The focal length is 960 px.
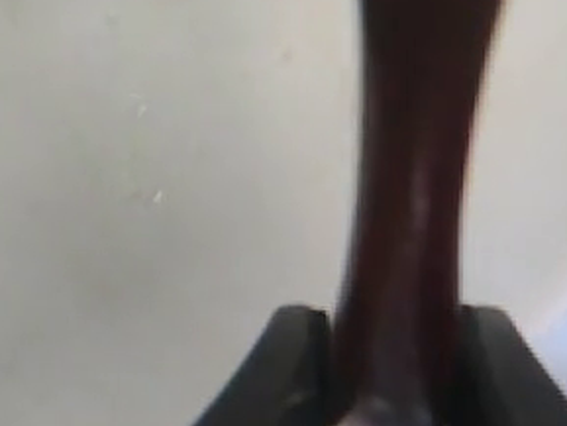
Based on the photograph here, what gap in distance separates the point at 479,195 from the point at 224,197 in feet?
0.490

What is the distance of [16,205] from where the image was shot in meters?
0.221

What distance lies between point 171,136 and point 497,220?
0.215 meters

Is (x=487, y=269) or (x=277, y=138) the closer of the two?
(x=277, y=138)

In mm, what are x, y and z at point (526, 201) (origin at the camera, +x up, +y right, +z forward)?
(5, 108, 425)

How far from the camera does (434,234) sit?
4.16 inches

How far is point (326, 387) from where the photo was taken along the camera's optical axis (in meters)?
0.115

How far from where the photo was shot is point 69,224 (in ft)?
0.778

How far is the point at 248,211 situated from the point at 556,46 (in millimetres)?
142

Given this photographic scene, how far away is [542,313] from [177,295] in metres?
0.322

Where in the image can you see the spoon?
(411, 81)

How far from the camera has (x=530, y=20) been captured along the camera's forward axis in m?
0.320

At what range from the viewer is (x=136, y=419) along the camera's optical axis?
12.58 inches

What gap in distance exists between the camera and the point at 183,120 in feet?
0.780

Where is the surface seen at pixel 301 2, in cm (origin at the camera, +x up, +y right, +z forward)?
(5.2, 0.4, 23.7)

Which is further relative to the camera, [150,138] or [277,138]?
[277,138]

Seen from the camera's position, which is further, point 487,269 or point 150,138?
point 487,269

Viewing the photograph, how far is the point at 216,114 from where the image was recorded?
0.804ft
